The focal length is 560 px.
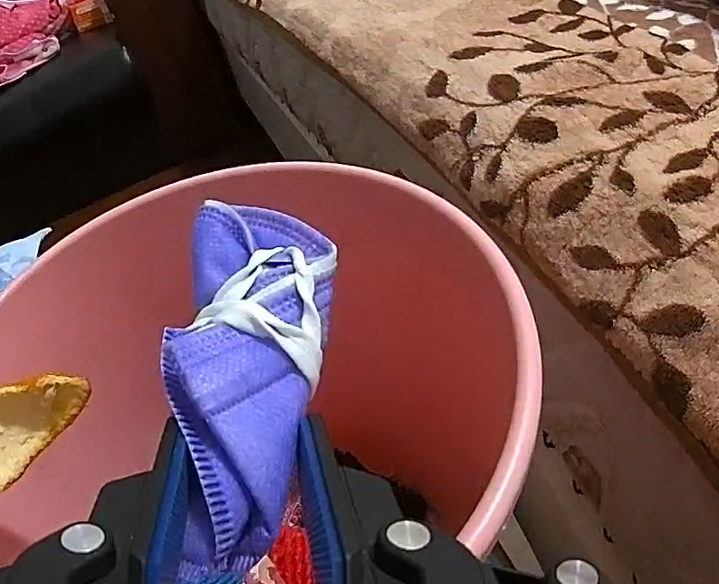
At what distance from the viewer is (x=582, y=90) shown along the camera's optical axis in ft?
0.89

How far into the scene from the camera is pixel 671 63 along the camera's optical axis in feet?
0.85

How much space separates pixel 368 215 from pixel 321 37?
0.994 feet

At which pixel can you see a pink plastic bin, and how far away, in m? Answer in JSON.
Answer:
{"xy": [505, 332], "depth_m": 0.164}

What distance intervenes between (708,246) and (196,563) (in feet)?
0.67

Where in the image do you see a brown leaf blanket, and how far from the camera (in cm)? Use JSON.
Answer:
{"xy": [704, 187], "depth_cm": 20.3}

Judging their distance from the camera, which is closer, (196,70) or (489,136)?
(489,136)

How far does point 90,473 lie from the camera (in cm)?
24.0

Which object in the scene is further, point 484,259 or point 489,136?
point 489,136

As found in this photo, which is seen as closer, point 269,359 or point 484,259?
point 269,359

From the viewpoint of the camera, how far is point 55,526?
203 millimetres

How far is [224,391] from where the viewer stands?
0.11 metres

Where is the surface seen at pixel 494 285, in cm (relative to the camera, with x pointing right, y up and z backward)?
(4.3, 0.2, -17.4)

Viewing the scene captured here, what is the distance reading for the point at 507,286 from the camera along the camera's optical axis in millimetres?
169

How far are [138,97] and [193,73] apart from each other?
0.463 feet

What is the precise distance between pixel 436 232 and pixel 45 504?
20.1 centimetres

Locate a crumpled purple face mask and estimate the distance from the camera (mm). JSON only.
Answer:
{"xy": [252, 332], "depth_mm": 123}

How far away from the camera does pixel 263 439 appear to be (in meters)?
0.11

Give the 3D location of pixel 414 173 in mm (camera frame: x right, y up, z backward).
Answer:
(40, 83, -387)

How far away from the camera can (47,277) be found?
22.6cm
